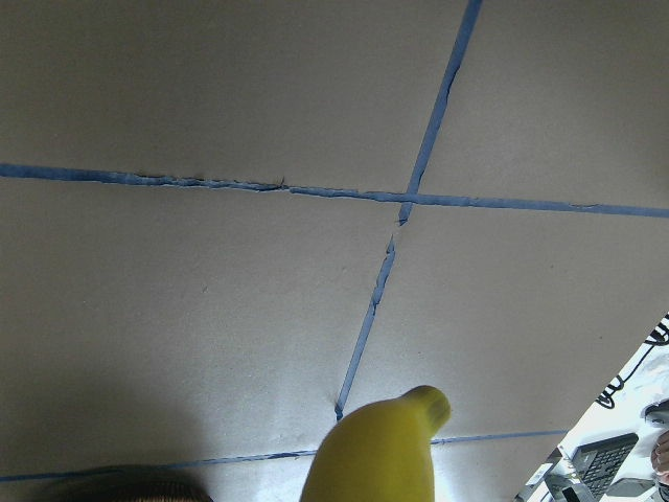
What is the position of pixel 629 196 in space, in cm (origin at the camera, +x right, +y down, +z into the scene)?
(28.5, -5.6, 46.9)

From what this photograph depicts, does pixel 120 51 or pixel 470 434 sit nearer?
pixel 120 51

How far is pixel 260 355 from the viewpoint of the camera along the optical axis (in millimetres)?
498

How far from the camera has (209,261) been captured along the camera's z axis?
41.1 cm

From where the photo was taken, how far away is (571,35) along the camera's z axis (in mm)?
354

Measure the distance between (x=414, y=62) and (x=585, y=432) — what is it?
3.146 feet

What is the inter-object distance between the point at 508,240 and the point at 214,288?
281 millimetres

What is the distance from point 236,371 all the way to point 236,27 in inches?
13.19

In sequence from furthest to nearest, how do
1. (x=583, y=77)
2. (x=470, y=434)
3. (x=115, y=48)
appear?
(x=470, y=434)
(x=583, y=77)
(x=115, y=48)

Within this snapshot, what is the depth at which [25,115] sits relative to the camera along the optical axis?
1.012 feet

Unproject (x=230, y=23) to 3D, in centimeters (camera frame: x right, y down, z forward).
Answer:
(-6.5, -14.3, 30.1)

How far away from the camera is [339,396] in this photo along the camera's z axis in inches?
22.56

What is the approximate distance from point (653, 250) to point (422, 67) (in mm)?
362

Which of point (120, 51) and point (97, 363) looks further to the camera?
point (97, 363)

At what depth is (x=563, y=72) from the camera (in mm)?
372

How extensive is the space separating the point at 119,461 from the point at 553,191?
1.799 ft

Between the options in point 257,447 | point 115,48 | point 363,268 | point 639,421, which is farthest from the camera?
point 639,421

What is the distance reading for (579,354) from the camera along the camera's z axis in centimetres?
62.7

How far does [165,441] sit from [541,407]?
1.669 ft

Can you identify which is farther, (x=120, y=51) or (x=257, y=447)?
(x=257, y=447)

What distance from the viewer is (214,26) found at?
30.1 cm

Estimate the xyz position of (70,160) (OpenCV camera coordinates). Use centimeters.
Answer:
(-18.1, -6.4, 33.3)

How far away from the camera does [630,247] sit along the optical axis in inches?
20.35
